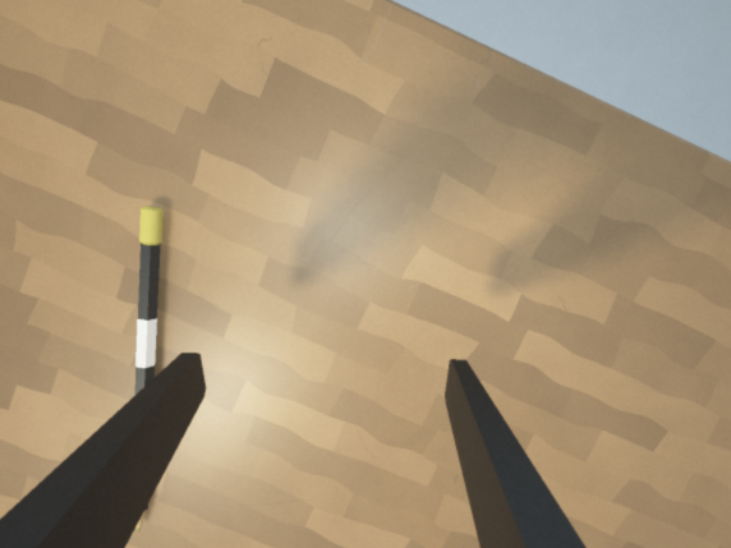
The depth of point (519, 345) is 14.7 cm.
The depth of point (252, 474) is 16.1 cm.
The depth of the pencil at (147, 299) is 14.1 cm.
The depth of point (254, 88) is 13.3 cm.
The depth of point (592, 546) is 16.2 cm.
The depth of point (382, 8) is 12.7 cm.
